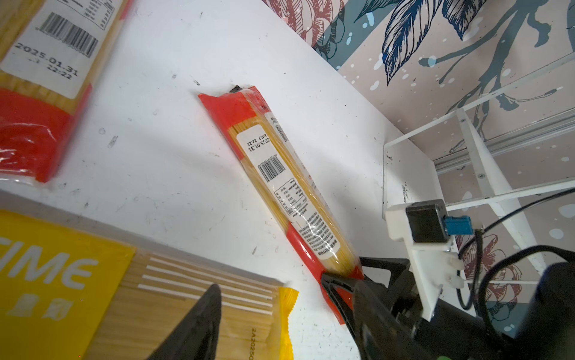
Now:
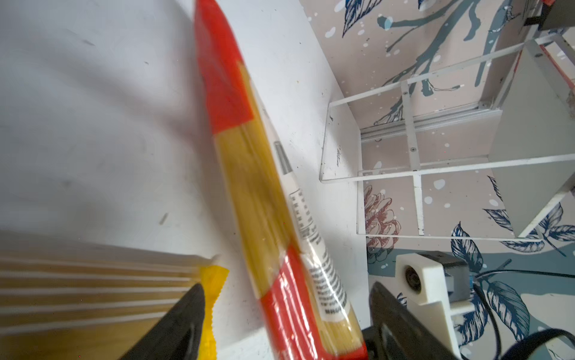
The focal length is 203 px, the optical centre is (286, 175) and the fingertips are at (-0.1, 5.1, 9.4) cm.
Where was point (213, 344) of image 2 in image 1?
[289, 347]
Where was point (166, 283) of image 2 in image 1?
[257, 291]
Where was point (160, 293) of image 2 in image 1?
[254, 296]
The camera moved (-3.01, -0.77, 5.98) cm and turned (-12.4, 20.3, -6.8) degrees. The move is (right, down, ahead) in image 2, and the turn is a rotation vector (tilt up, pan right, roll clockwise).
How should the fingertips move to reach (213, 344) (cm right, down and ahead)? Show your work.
Match in image 1: (289, 347)
Lens distortion: small
Corrected for the turn = (289, 347) rotated by (12.4, -20.3, 6.8) degrees = (202, 286)
Disparity in y = 286 - 344 = -58 px
Pixels from centre = 286 - 175 = 111 px
Depth = (focal length * move down - pixels from centre * move ahead) / disparity = (203 * (-0.77) - 111 * 5.98) / (-58) = (-156.31 - 663.78) / (-58) = -820.09 / (-58) = 14.1 cm
Right of the camera ≈ -5.1 cm
Down from the camera ≈ 11.0 cm
Offset = (right, down, depth) - fingertips = (-5.1, 11.0, 14.1) - (-0.1, 5.1, 9.4) = (-5.0, 5.9, 4.7) cm
Between the fingers? no
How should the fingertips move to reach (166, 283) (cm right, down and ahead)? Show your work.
Match in image 1: (257, 291)
Lens distortion: small
Corrected for the turn = (257, 291) rotated by (12.4, -20.3, 6.8) degrees = (171, 240)
Disparity in y = 240 - 283 = -43 px
Pixels from centre = 240 - 175 = 65 px
Depth = (focal length * move down - pixels from centre * move ahead) / disparity = (203 * (-0.77) - 65 * 5.98) / (-43) = (-156.31 - 388.7) / (-43) = -545.01 / (-43) = 12.7 cm
Right of the camera ≈ -7.5 cm
Down from the camera ≈ 6.3 cm
Offset = (right, down, depth) - fingertips = (-7.5, 6.3, 12.7) - (-0.1, 5.1, 9.4) = (-7.4, 1.2, 3.3) cm
Between the fingers? no
